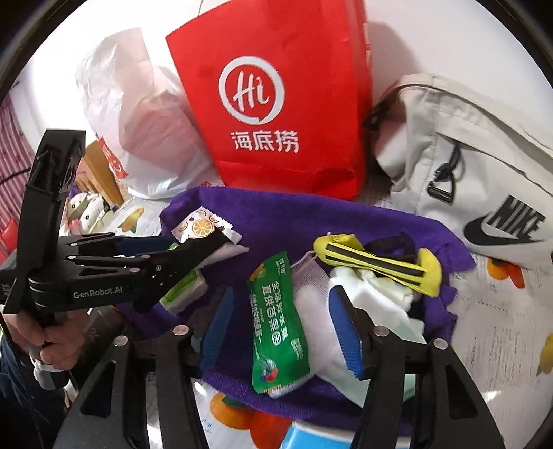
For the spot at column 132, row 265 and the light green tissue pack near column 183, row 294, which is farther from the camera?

the light green tissue pack near column 183, row 294

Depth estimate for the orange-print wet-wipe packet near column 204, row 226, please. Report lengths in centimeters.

27.2 centimeters

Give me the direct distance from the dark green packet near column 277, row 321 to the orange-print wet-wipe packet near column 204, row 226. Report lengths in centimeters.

17.2 centimeters

